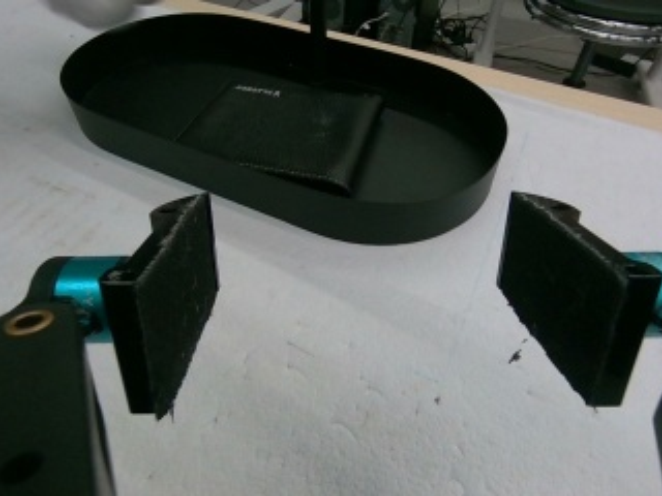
Let me know whether pixel column 563, row 102 is farther from the camera than 20 cm.
Answer:
yep
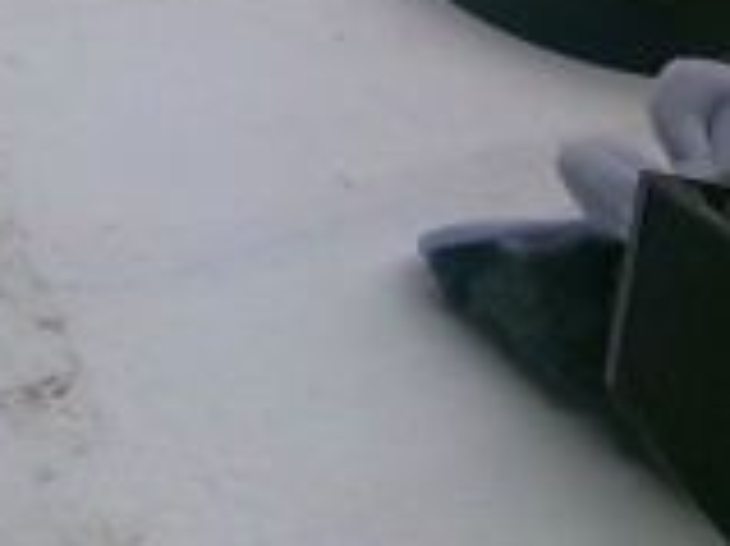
Let me know whether pixel column 218, row 373 is farther from the camera than 30 cm.
Answer:
nope
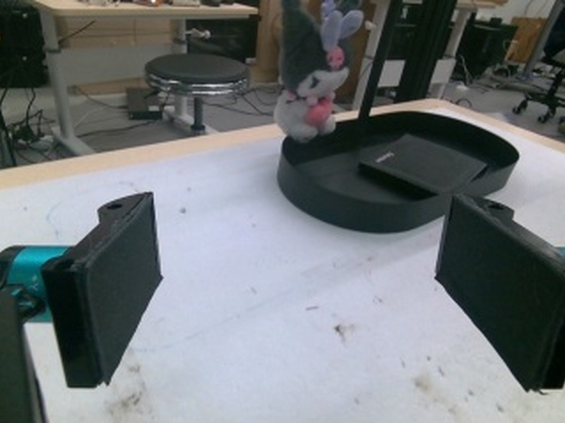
Let me know whether pixel column 16, row 177 is farther from the camera than 20 cm.
Answer:
yep
